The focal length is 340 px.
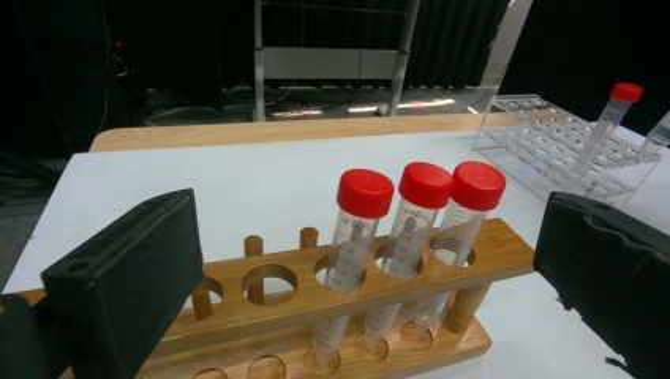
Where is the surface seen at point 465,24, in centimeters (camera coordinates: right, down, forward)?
(85.8, -109.5, 224.9)

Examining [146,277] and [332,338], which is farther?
[332,338]

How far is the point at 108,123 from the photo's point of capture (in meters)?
1.26

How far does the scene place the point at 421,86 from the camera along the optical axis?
2.46m

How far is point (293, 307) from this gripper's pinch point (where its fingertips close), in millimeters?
51

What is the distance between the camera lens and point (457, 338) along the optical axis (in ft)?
0.69

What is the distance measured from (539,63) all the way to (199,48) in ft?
4.65

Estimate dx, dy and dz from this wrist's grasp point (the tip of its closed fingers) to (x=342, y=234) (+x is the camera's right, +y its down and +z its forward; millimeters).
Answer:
(-7, 10, 23)

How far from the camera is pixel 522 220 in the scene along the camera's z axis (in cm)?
34.1

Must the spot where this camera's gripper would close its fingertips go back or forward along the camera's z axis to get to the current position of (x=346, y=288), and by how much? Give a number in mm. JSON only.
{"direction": "forward", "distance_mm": 31}

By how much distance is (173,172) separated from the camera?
0.34 m

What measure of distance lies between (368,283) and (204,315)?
0.07m

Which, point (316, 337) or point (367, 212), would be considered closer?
point (367, 212)

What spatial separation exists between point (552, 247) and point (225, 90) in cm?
226.1

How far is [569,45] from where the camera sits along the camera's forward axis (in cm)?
124.9

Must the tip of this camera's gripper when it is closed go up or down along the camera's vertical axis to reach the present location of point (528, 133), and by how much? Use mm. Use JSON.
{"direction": "up", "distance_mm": 68}

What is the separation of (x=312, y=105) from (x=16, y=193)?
1.40 m

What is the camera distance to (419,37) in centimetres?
221.6

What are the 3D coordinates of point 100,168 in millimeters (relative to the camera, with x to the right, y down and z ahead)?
(-230, -22, 334)

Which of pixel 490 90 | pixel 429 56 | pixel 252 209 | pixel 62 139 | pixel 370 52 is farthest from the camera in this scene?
pixel 490 90

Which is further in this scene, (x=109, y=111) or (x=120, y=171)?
(x=109, y=111)

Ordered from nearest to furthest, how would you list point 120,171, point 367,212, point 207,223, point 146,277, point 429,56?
point 146,277, point 367,212, point 207,223, point 120,171, point 429,56

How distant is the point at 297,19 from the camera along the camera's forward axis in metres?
1.88

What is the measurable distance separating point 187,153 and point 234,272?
26.6cm

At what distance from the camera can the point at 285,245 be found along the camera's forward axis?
27.9cm

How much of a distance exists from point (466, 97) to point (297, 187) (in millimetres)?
2403

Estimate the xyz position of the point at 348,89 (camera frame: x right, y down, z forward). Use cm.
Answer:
(8.9, -68.5, 232.2)
